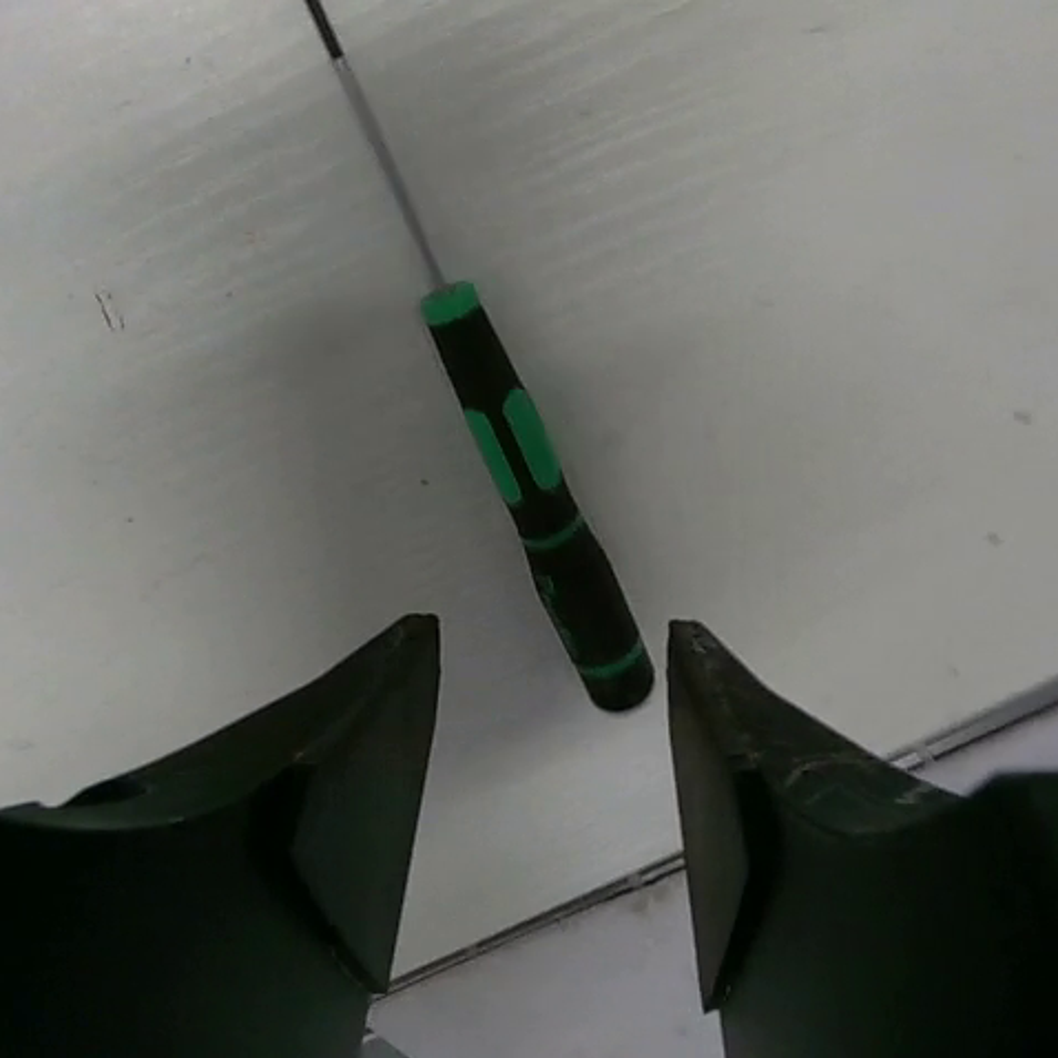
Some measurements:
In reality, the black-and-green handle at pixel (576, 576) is 0.5 inches wide.
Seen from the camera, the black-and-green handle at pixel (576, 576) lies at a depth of 6.9 inches.
